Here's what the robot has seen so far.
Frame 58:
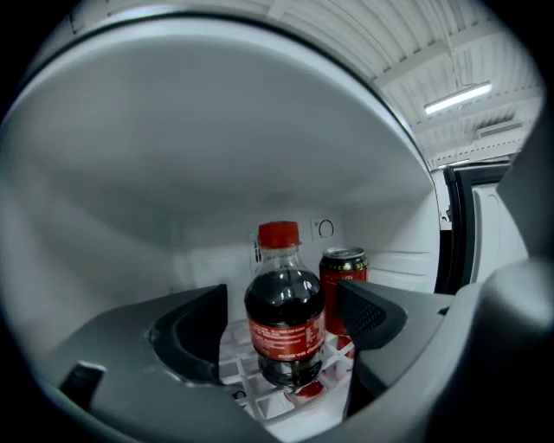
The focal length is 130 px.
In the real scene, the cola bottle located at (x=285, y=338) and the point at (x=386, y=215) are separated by 25.7 centimetres, point to point.
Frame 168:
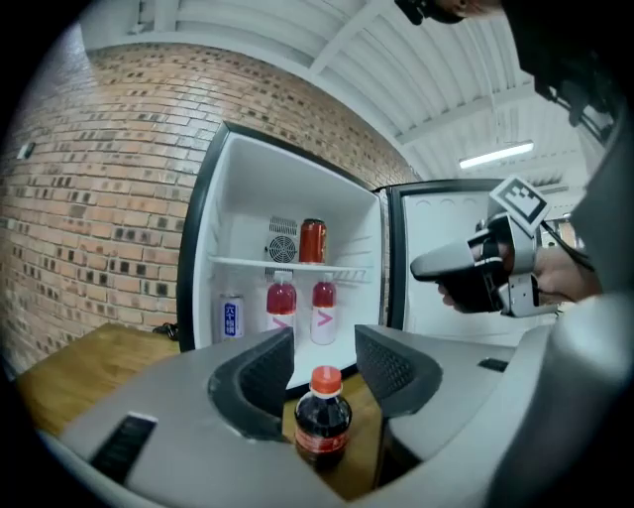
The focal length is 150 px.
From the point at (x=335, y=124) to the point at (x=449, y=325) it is 132.2 centimetres.
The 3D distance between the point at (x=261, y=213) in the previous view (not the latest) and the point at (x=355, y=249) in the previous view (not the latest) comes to 14.5 centimetres.
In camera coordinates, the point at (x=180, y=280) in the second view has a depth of 14.4 centimetres.
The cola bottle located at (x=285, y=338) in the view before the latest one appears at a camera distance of 6.2 centimetres.
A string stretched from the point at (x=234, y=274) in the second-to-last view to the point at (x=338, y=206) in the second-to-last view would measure 21.5 centimetres.
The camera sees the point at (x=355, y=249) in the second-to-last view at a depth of 15.2 centimetres.
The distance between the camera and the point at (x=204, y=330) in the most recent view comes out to 18.0 centimetres.
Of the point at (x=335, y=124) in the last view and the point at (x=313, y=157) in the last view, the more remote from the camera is the point at (x=335, y=124) in the last view.
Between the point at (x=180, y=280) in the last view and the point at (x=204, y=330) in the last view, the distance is 9.3 centimetres.
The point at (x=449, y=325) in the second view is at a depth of 24.1 centimetres.
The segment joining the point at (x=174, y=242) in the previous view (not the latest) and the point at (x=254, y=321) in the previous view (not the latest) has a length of 16.1 centimetres.
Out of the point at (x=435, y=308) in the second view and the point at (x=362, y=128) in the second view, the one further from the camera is the point at (x=362, y=128) in the second view.
